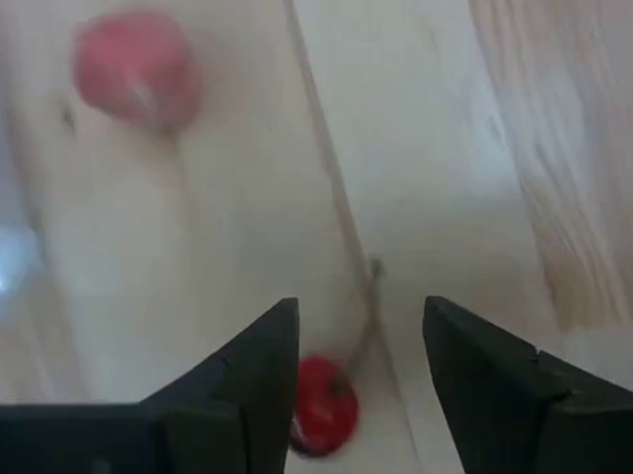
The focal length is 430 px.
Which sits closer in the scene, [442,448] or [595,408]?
[595,408]

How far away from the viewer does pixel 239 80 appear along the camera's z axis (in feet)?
0.403

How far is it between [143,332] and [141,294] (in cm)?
1.2

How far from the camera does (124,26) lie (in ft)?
0.355

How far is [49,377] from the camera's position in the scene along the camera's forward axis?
0.137 m

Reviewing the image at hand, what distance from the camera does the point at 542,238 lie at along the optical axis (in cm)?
10.7

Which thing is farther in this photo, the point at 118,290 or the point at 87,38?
the point at 118,290

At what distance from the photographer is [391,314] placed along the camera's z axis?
0.115 metres

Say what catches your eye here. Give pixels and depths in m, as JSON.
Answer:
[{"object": "small red cherry", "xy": [323, 406], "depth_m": 0.105}]

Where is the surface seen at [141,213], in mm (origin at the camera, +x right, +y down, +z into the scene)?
(-53, -7, 130)

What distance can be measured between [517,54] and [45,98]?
0.458 feet

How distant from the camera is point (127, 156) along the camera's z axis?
13.0 cm

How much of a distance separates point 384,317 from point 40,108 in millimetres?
125

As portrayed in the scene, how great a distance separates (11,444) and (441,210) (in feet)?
0.326

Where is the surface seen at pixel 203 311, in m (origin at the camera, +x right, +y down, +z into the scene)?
(-0.033, 0.022, 0.126)

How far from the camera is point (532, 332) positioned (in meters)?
0.108

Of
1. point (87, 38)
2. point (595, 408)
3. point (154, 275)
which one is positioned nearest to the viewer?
point (595, 408)

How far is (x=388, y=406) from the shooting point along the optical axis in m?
0.116
